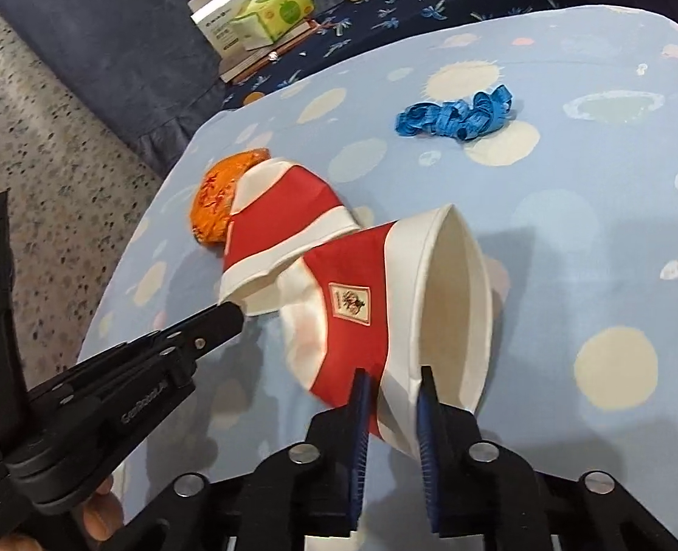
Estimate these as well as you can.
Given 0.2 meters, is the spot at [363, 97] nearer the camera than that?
No

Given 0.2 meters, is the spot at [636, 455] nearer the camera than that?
Yes

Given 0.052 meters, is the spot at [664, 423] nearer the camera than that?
No

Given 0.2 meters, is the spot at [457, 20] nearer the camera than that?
No

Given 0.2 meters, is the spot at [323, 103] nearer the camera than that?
No

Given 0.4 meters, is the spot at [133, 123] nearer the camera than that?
No

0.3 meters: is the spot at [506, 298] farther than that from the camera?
No

